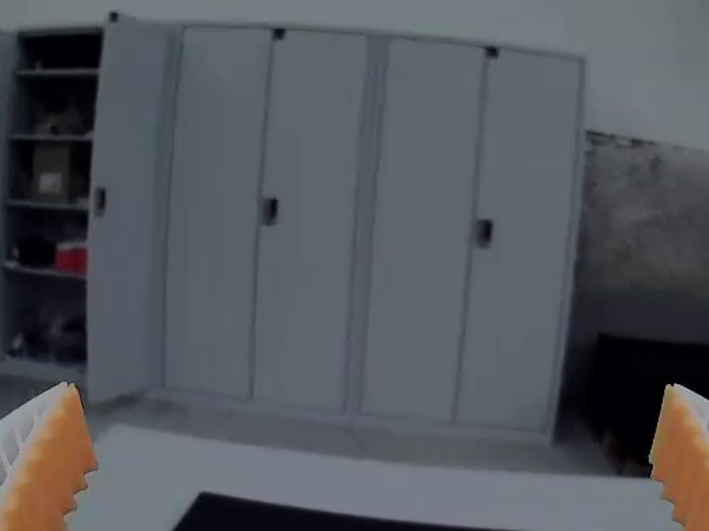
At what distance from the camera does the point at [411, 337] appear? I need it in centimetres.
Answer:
It's 361.1 cm away.
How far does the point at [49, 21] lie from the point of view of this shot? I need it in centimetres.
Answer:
About 407.9 cm.
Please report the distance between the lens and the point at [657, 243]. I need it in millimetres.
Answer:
The point at [657, 243] sits about 3958 mm away.
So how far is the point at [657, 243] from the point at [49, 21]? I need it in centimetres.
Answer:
I get 376.7 cm.
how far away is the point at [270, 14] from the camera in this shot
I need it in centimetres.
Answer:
Roughly 394.2 cm from the viewpoint.
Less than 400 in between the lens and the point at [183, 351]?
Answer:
Yes
